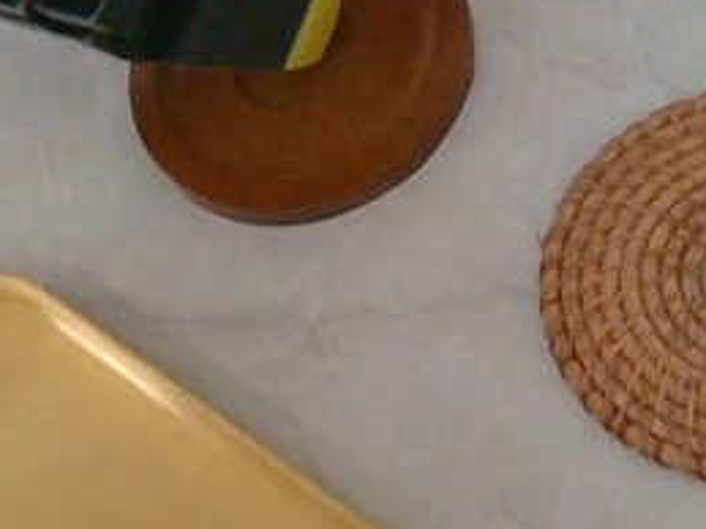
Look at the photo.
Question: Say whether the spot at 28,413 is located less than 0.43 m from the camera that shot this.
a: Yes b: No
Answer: a

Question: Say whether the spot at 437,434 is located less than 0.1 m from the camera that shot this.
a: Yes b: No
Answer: b

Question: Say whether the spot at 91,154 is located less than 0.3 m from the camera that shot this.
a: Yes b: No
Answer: b

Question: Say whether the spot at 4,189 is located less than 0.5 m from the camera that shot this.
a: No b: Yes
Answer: b

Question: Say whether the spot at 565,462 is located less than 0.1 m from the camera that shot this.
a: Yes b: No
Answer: b

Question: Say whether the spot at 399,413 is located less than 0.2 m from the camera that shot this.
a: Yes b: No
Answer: b

